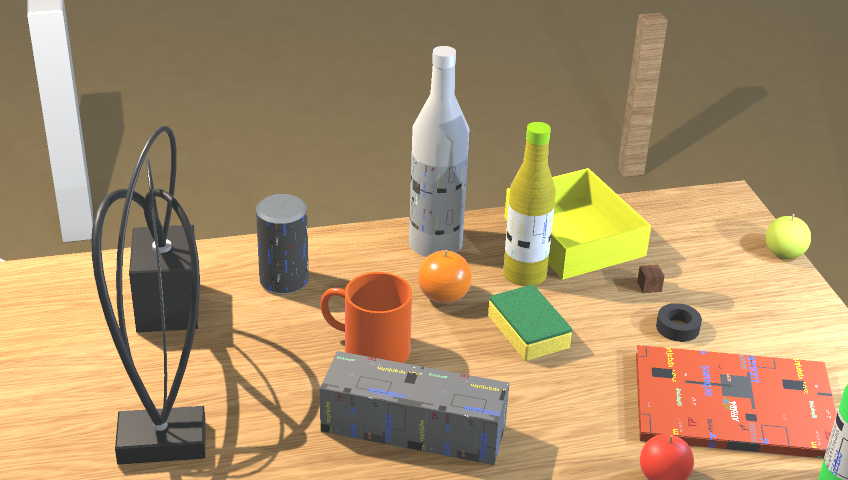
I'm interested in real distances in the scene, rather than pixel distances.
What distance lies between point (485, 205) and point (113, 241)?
1010 millimetres

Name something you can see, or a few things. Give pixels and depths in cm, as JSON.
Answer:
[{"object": "mug", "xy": [374, 326], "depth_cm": 157.3}, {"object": "book", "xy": [735, 401], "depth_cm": 157.0}]

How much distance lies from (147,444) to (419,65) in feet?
9.667

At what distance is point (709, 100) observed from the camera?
4147 millimetres

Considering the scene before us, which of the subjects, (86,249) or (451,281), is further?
(86,249)

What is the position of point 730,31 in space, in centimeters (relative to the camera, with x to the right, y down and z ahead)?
(107.3, -73.0, 456.0)

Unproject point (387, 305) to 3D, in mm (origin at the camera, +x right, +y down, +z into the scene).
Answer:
(-46, 83, 1653)

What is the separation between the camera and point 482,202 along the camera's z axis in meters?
3.625

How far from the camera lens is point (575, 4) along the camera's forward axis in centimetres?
470.1

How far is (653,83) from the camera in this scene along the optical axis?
3588 millimetres

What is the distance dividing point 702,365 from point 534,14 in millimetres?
3149

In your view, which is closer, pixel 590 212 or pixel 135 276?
pixel 135 276

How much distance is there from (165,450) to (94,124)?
260.3 cm

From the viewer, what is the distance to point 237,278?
1761 millimetres

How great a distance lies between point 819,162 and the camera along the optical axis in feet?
12.656

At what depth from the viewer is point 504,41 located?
4.441 m

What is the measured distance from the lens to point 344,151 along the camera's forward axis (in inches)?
150.50

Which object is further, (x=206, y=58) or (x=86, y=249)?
(x=206, y=58)
